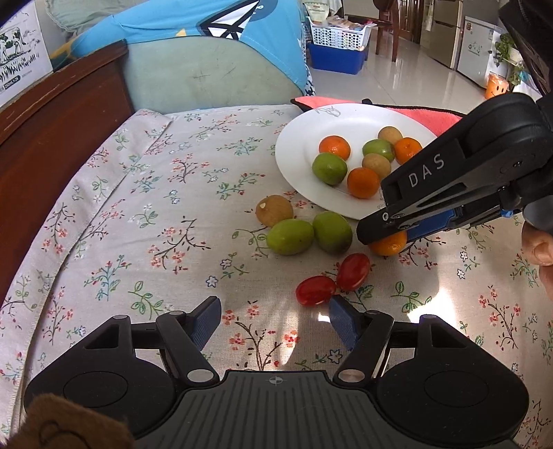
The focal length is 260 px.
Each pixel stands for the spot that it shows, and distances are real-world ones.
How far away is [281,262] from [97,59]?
1.276ft

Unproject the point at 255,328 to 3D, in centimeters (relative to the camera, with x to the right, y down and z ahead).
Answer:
(-1.5, 6.1, 16.8)

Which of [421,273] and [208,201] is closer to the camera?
[421,273]

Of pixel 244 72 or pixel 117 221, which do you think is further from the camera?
pixel 244 72

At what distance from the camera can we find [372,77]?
1.44 meters

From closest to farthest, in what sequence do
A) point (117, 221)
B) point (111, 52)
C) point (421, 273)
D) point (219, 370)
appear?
1. point (219, 370)
2. point (421, 273)
3. point (117, 221)
4. point (111, 52)

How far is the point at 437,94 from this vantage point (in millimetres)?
1305

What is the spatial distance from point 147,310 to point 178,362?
0.14 metres

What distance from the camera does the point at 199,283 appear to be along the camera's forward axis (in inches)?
7.53

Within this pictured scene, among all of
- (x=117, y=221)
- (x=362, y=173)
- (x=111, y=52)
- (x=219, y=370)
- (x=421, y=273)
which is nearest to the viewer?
(x=219, y=370)

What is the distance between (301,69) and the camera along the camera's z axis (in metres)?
0.36

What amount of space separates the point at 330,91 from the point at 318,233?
4.451 feet

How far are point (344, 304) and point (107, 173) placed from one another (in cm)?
32.5

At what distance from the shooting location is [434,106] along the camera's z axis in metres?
1.16

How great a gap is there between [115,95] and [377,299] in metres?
0.47

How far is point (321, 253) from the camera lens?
20.1cm

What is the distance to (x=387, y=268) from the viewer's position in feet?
0.61

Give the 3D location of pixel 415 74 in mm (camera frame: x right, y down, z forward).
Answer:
(1144, -1362, 1591)

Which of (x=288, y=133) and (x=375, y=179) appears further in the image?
(x=288, y=133)

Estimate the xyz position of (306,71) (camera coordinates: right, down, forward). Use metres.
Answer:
(0.051, -0.290, 0.377)

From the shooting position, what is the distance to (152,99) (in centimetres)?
38.8

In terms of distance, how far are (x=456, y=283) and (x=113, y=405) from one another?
227 mm

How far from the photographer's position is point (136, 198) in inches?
10.43
